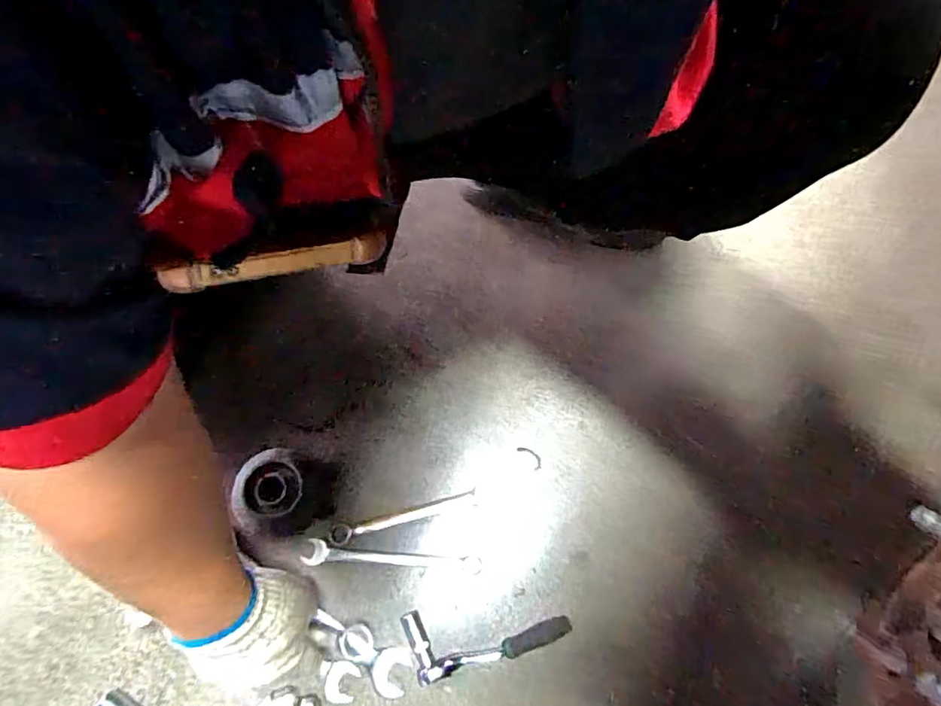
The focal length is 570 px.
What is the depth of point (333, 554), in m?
0.575
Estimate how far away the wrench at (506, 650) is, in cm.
55.6
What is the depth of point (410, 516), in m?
0.581
